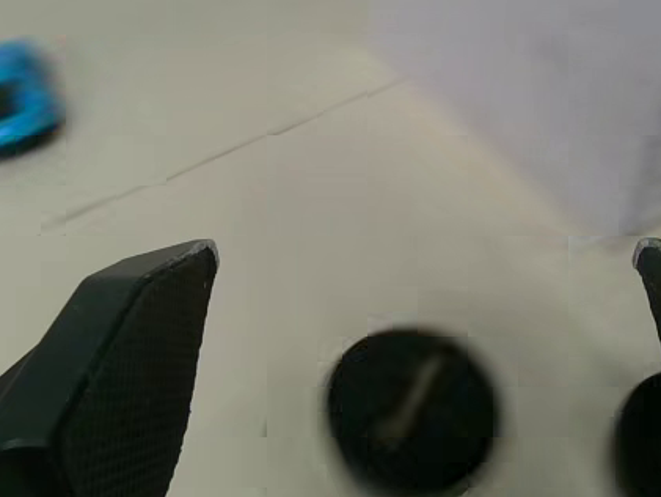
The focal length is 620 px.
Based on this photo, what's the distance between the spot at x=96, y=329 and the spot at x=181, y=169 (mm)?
Straight line: 228 millimetres.
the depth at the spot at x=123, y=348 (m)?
0.069 metres or so.
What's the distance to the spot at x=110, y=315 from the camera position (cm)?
The camera is 7.1 centimetres from the spot at x=110, y=315.
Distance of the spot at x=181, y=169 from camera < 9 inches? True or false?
False
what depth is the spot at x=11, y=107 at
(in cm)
Around 30.4 centimetres.
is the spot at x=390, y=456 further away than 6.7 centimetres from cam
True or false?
True
